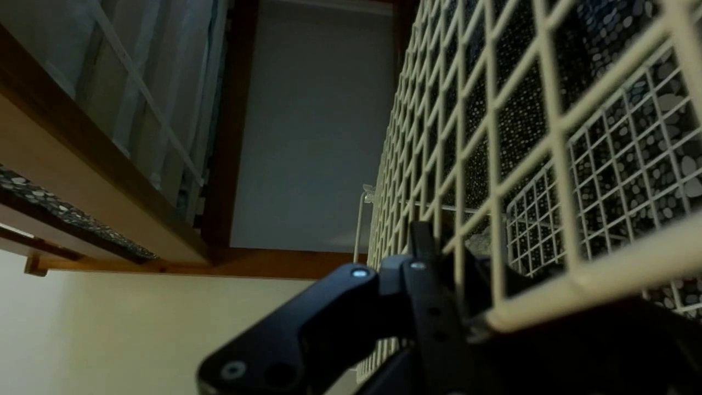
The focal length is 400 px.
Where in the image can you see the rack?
[603, 286]

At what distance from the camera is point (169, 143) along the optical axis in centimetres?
78.7

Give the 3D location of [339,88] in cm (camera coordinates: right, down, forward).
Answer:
(-4.8, -38.0, 137.9)

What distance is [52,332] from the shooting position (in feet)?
3.273

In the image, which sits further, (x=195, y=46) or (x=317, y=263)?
(x=317, y=263)

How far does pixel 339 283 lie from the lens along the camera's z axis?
0.114 m

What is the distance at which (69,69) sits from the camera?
1.484ft

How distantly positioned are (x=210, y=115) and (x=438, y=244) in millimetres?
1069

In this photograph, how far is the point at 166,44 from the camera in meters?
0.736

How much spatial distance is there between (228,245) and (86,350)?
415 mm

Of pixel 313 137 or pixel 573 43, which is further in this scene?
pixel 313 137

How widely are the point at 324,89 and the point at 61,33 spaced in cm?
98.2

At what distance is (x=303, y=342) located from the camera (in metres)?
0.093

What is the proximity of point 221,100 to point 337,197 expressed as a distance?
0.457m

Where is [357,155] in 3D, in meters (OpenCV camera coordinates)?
(0.012, -0.142, 1.305)

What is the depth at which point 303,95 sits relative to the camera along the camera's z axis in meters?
1.339

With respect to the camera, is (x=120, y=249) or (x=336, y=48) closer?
(x=120, y=249)

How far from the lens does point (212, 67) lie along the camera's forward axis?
3.514 ft
